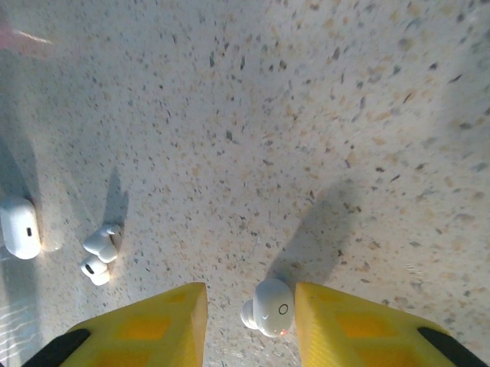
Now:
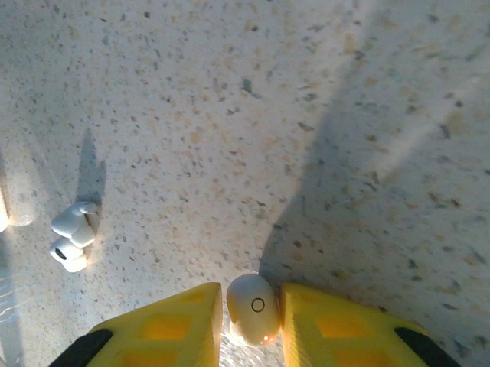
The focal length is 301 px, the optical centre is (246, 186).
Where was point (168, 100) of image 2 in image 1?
[176, 145]
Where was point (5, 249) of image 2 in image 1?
[35, 273]
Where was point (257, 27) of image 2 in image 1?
[234, 98]
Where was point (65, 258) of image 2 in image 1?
[93, 272]
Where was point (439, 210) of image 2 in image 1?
[350, 214]
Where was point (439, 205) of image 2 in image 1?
[350, 211]
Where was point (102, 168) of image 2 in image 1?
[126, 197]
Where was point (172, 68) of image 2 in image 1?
[179, 123]
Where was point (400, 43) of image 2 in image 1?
[317, 111]
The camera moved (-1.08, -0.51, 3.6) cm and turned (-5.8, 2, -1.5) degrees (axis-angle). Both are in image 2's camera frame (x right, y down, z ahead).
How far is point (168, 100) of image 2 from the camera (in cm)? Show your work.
Match in image 1: (176, 145)
Lens distortion: small
Without the rotation = (176, 145) rotated by (5.8, -2, 1.5) degrees = (165, 111)
Shift in y = 111 − 100 = 11 px
Pixels from centre = 111 − 186 = -75 px
Depth = (focal length × move down − pixels from centre × move ahead) / shift = (301 × (-0.51) − (-75) × 3.6) / 11 = (-153.51 − (-270)) / 11 = 116.49 / 11 = 10.6 cm
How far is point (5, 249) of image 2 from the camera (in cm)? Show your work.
Match in image 1: (35, 273)
Lens distortion: small
Without the rotation = (35, 273) rotated by (5.8, -2, 1.5) degrees = (22, 237)
Shift in x = 22 − 5 = 17 px
Pixels from centre = 22 − 246 = -224 px
Depth = (focal length × move right − pixels from centre × move ahead) / shift = (301 × (-1.08) − (-224) × 3.6) / 17 = (-325.08 − (-806.4)) / 17 = 481.32 / 17 = 28.3 cm
